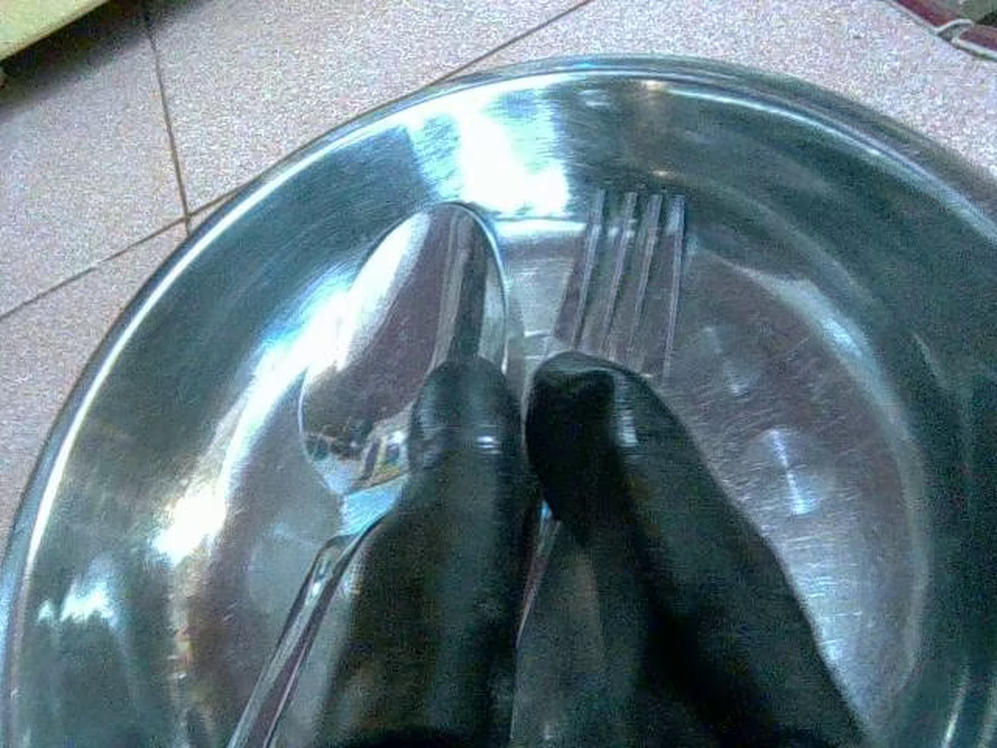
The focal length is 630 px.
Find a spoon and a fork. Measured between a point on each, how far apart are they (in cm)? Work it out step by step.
Spoon: pixel (424, 304), depth ~ 13.0 cm
Fork: pixel (617, 312), depth ~ 12.5 cm
Offset in the image plane ~ 3.9 cm
Depth offset = 13.0 - 12.5 = 0.5 cm
Total distance = sqrt(offset in the image plane**2 + depth offset**2) = sqrt(3.9**2 + 0.5**2) = 3.9 cm
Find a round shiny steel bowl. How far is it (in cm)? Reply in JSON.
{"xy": [832, 385], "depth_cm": 11.2}
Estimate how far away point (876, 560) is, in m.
0.097
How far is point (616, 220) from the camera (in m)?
0.133
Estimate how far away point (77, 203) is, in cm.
19.9
